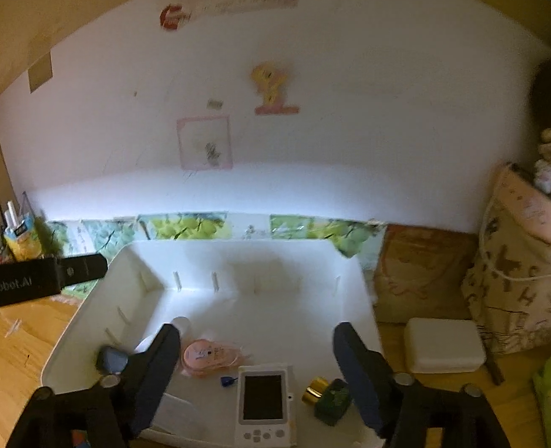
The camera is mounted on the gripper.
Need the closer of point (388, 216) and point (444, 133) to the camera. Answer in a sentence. Point (444, 133) is in front.
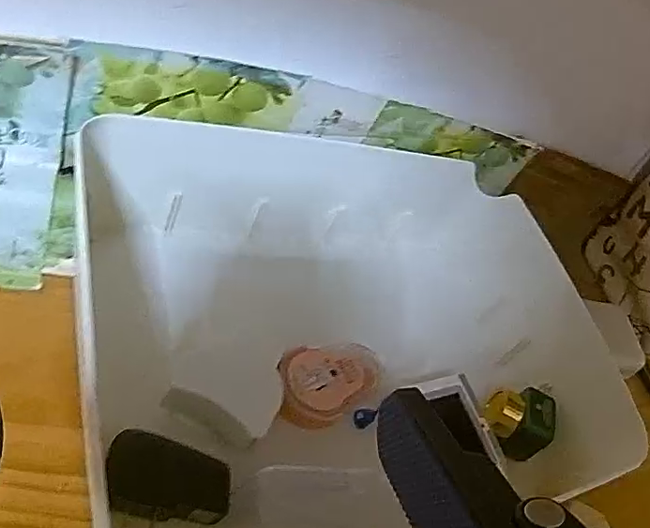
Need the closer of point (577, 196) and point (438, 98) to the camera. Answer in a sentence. Point (438, 98) is in front.
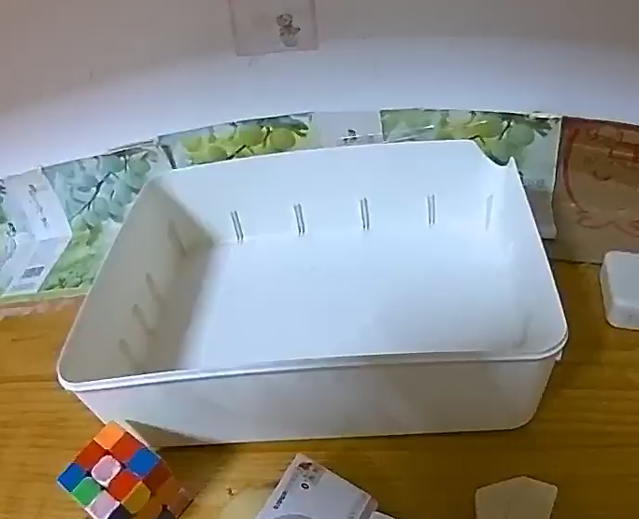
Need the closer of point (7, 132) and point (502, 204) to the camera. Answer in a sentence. Point (502, 204) is in front.
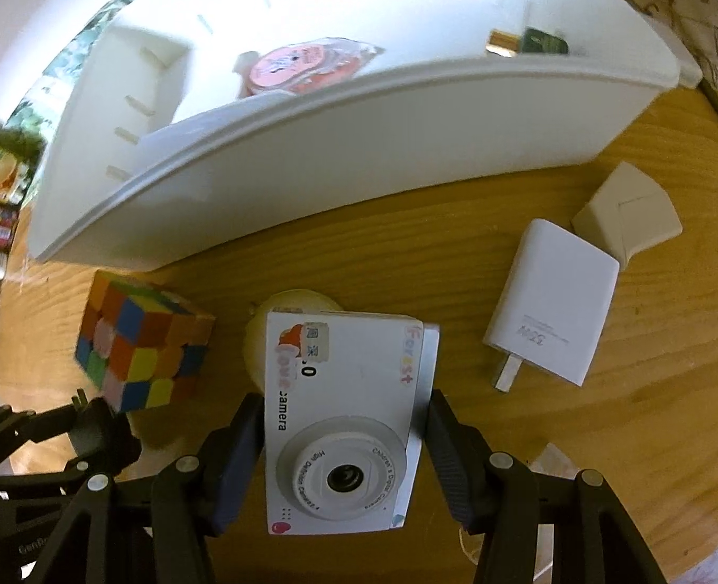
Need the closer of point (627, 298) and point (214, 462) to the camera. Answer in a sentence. Point (214, 462) is in front.
